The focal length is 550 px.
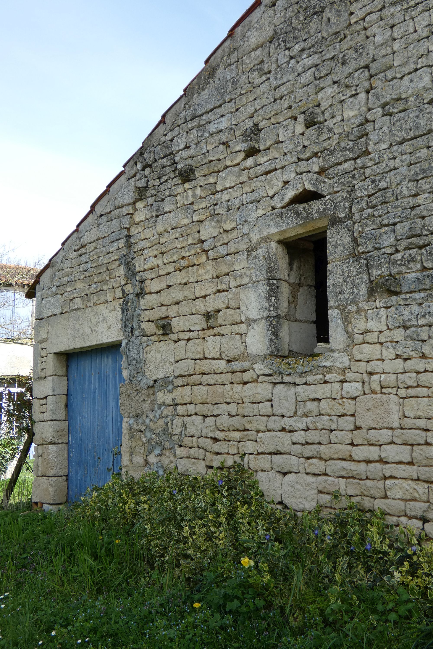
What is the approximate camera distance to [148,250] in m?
5.32

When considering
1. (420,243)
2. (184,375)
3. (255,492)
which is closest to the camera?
(420,243)

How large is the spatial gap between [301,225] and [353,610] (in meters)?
2.50

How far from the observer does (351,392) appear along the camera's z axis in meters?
3.57

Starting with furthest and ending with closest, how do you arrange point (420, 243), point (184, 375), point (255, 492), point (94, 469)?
point (94, 469), point (184, 375), point (255, 492), point (420, 243)

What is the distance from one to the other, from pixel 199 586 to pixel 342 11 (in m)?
4.01

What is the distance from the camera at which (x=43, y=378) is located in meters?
6.56

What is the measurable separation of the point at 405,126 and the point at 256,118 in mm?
1342

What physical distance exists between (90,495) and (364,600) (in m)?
3.44

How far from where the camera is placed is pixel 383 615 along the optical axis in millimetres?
2842

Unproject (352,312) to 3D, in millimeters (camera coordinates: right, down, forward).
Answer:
(904, -78, 3617)

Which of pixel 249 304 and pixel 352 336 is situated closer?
pixel 352 336

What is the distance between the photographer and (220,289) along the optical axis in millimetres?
4551

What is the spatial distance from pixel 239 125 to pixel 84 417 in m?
3.59

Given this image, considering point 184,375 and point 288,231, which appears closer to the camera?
point 288,231

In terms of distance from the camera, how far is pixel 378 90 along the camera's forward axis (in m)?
3.57

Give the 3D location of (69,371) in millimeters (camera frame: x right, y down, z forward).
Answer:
(-1753, 558, 6496)

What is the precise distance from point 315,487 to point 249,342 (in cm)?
119

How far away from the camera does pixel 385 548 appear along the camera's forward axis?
307cm

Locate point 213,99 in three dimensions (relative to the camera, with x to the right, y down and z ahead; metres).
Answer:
(-0.03, -1.96, 4.73)

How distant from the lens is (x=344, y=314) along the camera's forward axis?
12.0ft

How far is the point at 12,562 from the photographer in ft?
14.5

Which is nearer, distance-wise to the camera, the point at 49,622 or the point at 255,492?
the point at 49,622
